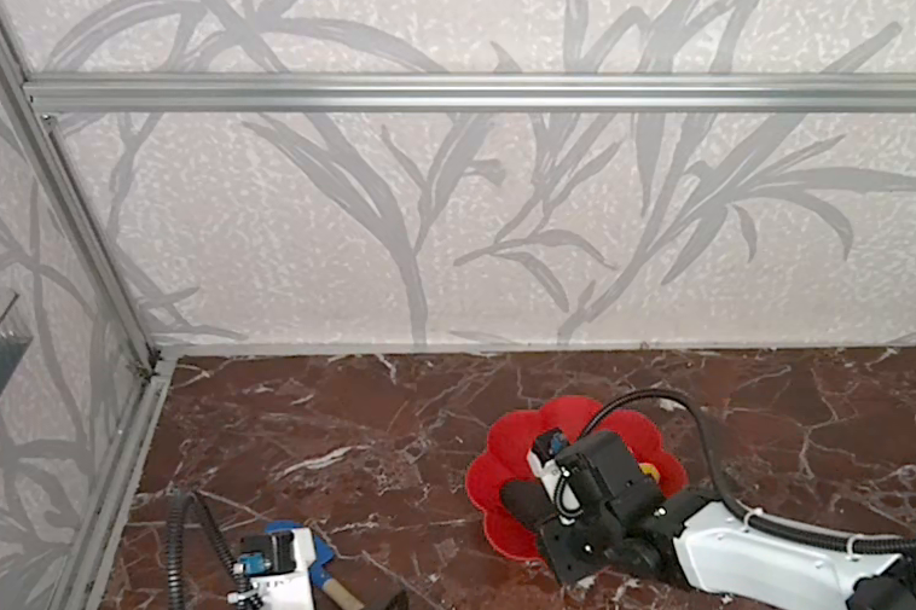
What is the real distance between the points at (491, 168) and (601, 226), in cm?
16.2
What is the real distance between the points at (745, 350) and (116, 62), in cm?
85.2
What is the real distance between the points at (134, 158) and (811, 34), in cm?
77.4
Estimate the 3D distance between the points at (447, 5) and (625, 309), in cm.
47.4
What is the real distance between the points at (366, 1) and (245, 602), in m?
0.631
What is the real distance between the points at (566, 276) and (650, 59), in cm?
31.4
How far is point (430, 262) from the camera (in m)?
1.171
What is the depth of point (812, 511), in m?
1.073
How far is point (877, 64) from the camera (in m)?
0.972
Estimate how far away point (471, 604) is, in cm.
99.3
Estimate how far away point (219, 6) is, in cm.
90.9
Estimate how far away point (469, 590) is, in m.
1.006
